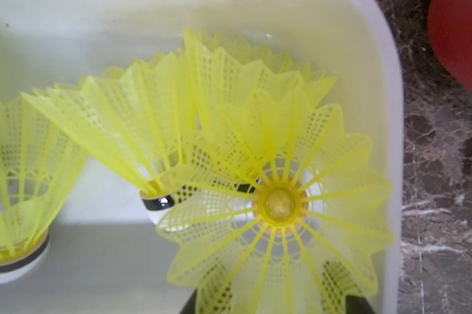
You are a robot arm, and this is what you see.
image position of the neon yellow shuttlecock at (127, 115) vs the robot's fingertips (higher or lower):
Higher.
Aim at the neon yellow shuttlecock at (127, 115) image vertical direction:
Up.
